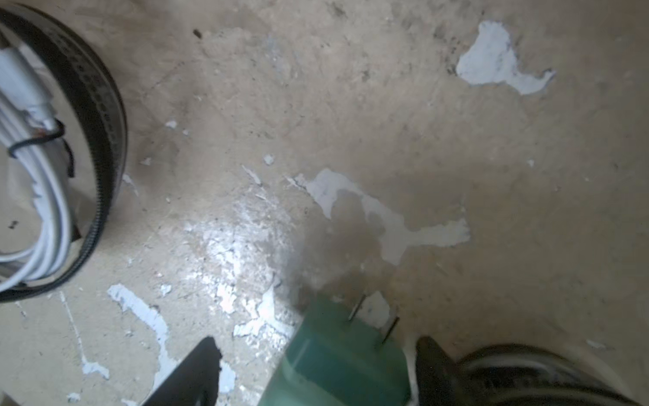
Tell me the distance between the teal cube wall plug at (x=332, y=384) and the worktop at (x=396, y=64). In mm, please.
Approx. 106 millimeters.
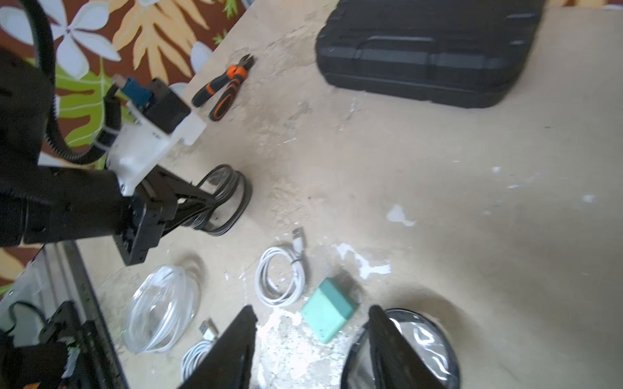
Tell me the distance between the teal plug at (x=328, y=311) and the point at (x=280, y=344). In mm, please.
Approx. 80 millimeters.
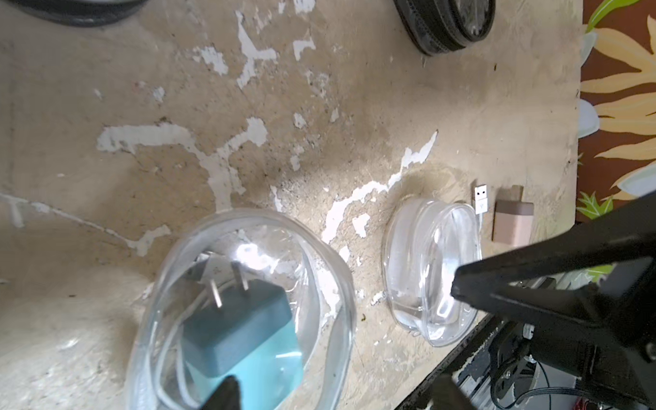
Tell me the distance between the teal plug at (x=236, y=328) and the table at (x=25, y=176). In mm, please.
Approx. 87 millimeters.
